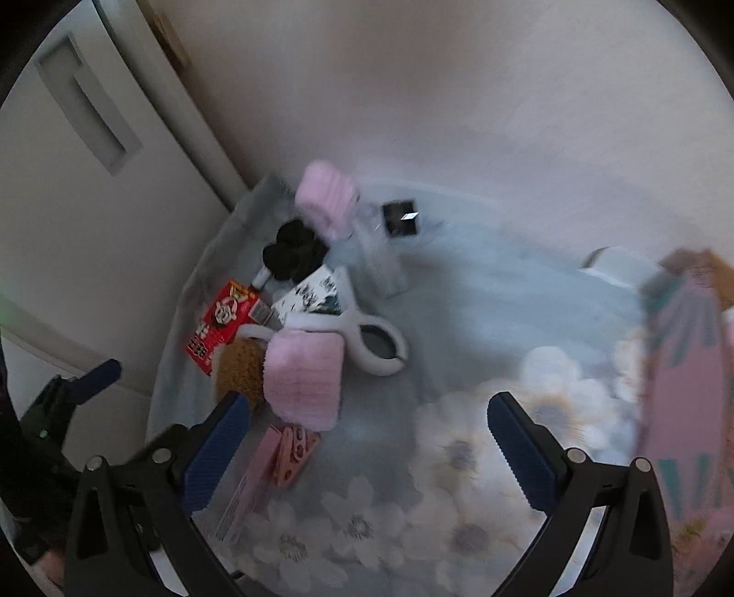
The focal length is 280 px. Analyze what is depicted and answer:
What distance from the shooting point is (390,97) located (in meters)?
0.16

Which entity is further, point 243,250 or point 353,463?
point 243,250

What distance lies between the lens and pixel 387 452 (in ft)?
0.58

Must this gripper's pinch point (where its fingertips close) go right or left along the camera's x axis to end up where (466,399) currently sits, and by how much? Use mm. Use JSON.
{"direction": "right", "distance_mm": 68}

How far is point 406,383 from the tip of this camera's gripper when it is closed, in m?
0.08

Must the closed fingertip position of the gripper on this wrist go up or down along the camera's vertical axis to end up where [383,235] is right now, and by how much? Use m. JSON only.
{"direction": "up", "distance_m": 0.097}

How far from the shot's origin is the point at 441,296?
22.2 cm

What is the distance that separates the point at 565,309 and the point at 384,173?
195 millimetres

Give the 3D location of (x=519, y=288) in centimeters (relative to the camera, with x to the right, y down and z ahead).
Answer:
(12.5, -1.7, 21.0)

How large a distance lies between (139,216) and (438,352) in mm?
292

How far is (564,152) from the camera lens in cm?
13.3

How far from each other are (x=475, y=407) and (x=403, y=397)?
52 mm

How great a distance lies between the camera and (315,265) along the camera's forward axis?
0.23 m

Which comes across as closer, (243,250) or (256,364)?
(256,364)

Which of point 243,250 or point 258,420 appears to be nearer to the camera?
point 258,420

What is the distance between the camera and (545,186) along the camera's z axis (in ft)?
0.54

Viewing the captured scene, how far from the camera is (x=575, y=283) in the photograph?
0.653 ft

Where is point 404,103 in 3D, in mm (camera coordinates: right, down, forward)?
(25, -145, 159)

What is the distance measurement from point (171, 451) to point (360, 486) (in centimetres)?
14.3

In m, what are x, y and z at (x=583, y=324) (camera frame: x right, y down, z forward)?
(0.178, 0.013, 0.184)

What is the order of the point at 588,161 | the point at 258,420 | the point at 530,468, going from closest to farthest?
the point at 530,468
the point at 588,161
the point at 258,420

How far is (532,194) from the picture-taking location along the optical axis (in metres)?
0.18

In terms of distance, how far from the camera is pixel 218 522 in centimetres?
15.9

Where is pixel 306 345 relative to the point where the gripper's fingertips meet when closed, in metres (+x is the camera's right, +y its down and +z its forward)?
(-0.042, -0.013, 0.052)

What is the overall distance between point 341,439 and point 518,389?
0.13 meters

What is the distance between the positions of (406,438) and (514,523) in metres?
0.11

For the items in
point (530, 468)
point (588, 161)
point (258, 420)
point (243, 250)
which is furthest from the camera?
point (243, 250)
